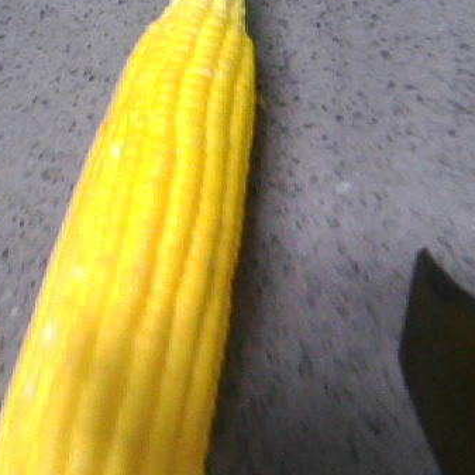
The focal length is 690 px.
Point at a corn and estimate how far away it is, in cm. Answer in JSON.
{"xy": [110, 398], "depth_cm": 15.6}
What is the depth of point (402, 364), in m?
0.118
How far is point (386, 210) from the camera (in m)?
0.210
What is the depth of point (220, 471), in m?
0.186
